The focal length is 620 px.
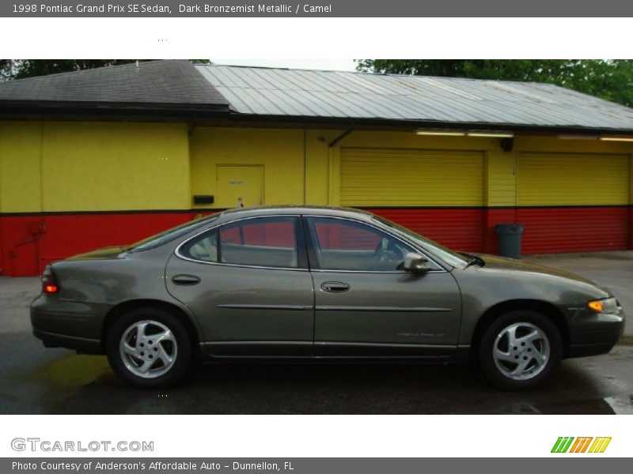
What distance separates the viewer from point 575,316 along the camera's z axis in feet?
16.5

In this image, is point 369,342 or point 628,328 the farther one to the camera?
point 628,328

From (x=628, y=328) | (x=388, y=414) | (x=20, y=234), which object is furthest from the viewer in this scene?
(x=20, y=234)

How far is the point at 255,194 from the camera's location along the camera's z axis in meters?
12.8

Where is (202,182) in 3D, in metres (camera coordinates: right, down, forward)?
(-2.29, -1.09, 12.41)

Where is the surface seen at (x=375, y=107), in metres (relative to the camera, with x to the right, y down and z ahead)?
(1.27, -2.79, 13.27)

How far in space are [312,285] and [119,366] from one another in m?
1.69

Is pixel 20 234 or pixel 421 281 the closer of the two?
pixel 421 281

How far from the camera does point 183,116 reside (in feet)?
36.2

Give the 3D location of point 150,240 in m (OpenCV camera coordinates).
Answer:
(-1.45, 0.03, 5.39)

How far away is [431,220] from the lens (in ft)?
45.7

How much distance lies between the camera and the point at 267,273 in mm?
4988

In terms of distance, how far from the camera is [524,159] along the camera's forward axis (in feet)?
48.1

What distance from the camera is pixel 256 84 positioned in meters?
15.1

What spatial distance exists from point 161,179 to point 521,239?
7997 millimetres

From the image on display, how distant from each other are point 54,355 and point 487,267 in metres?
4.28

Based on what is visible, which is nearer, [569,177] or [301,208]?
[301,208]

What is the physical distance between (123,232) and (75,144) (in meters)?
1.79

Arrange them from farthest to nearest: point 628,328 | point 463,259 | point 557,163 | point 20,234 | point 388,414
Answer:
point 557,163 → point 20,234 → point 628,328 → point 463,259 → point 388,414

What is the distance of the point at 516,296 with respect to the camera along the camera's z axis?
16.3ft

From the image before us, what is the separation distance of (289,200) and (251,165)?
43.2 inches

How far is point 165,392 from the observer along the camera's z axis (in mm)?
4977

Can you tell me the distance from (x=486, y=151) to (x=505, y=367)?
993cm
